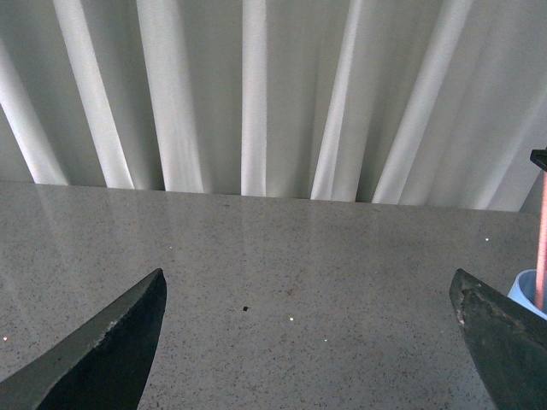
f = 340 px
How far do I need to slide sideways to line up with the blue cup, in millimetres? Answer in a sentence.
The lateral shift required before the jaws line up with the blue cup is 229 mm right.
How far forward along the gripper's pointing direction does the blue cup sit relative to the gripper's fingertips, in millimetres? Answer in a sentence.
The along-axis distance from the fingertips to the blue cup works out to 162 mm.
